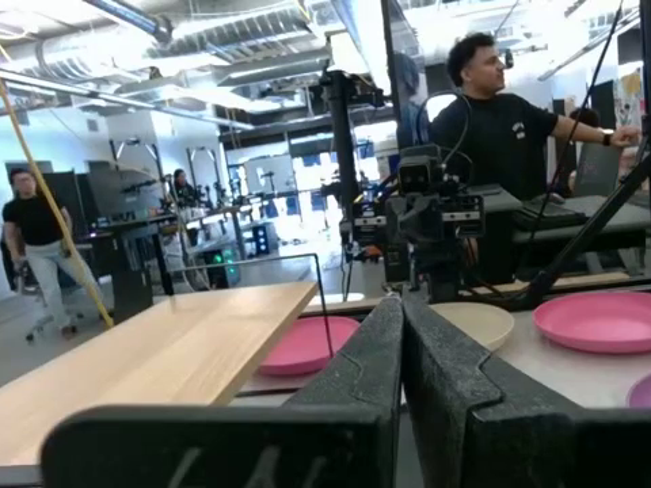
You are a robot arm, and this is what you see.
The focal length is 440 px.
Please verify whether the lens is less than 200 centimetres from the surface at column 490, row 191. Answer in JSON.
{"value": true}

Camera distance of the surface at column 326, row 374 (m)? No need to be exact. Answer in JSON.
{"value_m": 0.07}

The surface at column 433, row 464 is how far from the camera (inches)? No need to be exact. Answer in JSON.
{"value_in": 3}

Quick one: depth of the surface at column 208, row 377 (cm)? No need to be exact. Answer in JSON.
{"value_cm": 33}

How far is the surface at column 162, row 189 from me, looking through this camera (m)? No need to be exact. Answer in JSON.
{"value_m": 4.09}

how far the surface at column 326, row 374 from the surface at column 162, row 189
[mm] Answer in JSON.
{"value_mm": 4314}

